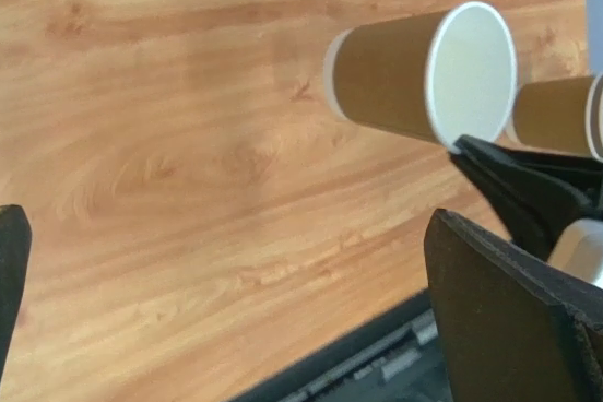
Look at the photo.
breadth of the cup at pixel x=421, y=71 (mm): 74
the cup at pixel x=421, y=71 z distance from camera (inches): 15.1
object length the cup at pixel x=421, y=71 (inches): 4.6
